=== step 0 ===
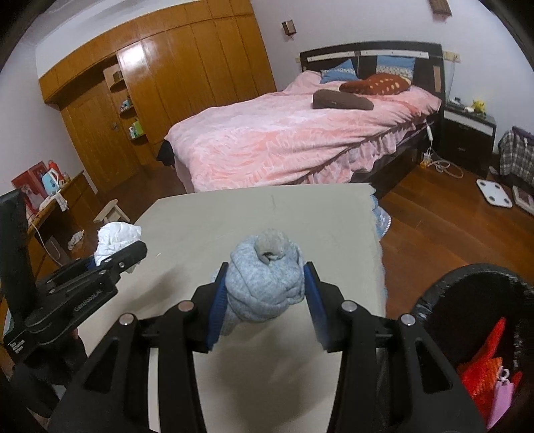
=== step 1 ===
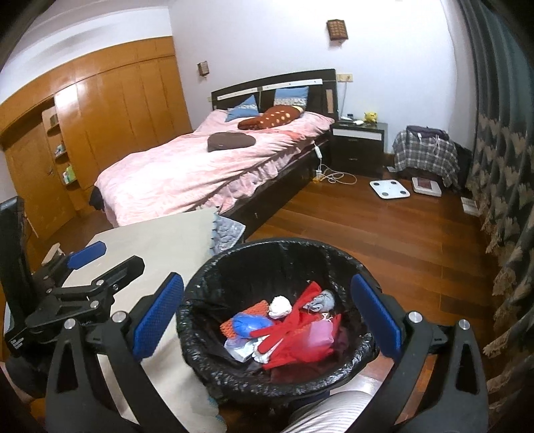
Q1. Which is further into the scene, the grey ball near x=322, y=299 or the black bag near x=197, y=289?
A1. The grey ball is deeper.

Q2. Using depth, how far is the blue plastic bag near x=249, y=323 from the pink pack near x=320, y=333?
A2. roughly 0.15 meters

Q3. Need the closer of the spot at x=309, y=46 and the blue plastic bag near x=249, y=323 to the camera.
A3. The blue plastic bag near x=249, y=323 is nearer the lens.

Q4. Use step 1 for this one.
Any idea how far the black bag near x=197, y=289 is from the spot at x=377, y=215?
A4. Approximately 1.27 meters.

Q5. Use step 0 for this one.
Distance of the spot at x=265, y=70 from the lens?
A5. Around 2.87 meters.

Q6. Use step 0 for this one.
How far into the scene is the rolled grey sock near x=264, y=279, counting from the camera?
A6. Depth: 0.10 meters.

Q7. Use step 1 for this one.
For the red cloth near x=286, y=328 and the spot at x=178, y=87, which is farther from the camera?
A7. Farther: the spot at x=178, y=87

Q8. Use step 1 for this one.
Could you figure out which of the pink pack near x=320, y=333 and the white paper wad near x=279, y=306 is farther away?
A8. The white paper wad sits farther back.

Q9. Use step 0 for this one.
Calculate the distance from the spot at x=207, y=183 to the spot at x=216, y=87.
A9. That's roughly 2.87 meters.

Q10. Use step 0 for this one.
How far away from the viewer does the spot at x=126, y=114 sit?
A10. The depth is 2.26 meters.

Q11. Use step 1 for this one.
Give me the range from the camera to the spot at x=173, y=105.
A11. Around 3.02 meters.

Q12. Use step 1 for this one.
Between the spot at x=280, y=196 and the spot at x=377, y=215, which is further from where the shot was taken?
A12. The spot at x=280, y=196 sits farther back.

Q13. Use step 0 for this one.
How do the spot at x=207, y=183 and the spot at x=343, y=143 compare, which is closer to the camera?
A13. Going with the spot at x=207, y=183.

